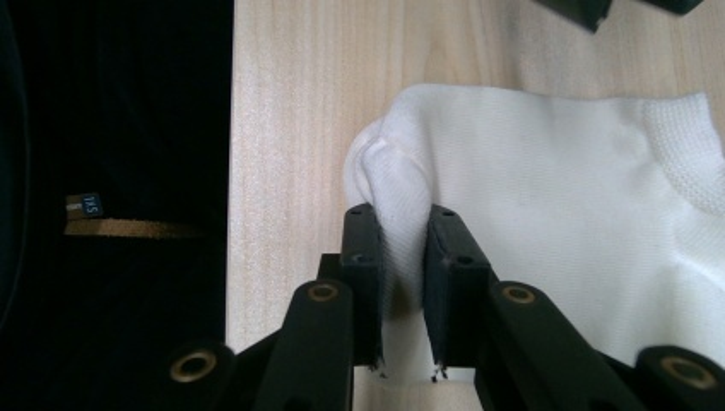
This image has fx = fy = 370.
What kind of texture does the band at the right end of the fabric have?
It has a ribbed, knitted texture.
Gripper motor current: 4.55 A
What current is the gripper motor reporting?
4.55 A
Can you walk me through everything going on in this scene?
A black gripper has closed its two jaws around a fold of white knitted fabric, which lies on a pale wood-look surface. To the left of that surface is a very dark area with a small tag and a thin brownish strip in it. Part of another black object shows at the top right.
If I'm looking through this camera, how far away is pixel <667, 201> in cm? Number only.
9.3
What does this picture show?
It shows a black gripper pinching a white knitted item, which looks like a sock, on a light wood-look surface.
